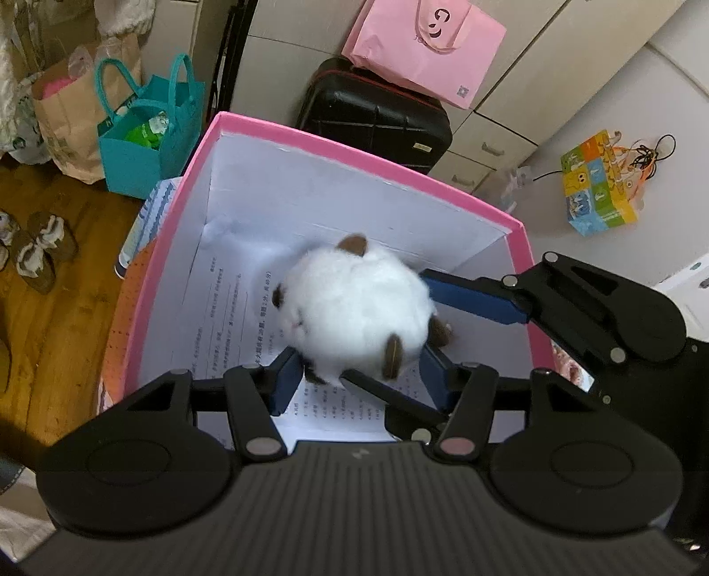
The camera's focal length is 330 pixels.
checking depth order, the pink box at (306, 138) or the spot at pixel (95, 242) nearer the camera?

the pink box at (306, 138)

Can the camera see the pink paper bag right now? Return a boolean.

true

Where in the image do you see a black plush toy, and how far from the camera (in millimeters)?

No black plush toy in view, so I can't say.

nearer the camera? the spot at pixel (518, 260) or the spot at pixel (492, 83)

the spot at pixel (518, 260)

Can the camera see the black suitcase right now? Return a boolean.

true

